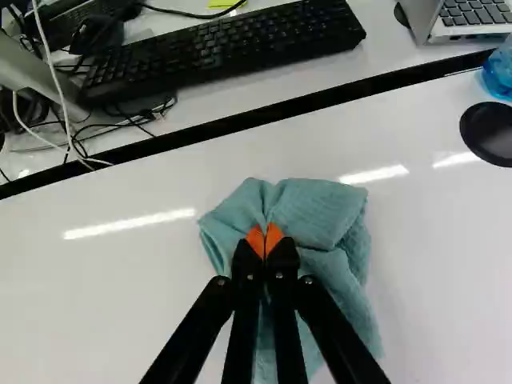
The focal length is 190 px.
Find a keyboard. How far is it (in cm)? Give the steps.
Location: (305, 30)
Edge pixels: (85, 79), (355, 18)
Apparent size = √((355 - 85)² + (79 - 18)²) = 277 px
Physical size ≈ 43.1 cm
Depth = focal length × physical size / apparent size = 190 × 43.1 / 277 = 29.6 cm
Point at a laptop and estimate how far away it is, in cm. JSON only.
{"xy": [446, 14], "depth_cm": 24.6}
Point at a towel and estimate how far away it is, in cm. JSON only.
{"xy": [321, 212], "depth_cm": 19.3}
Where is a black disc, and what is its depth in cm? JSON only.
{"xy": [477, 135], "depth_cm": 22.0}
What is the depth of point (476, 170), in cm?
21.1
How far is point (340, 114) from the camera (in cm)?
26.0
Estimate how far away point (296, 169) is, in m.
0.25
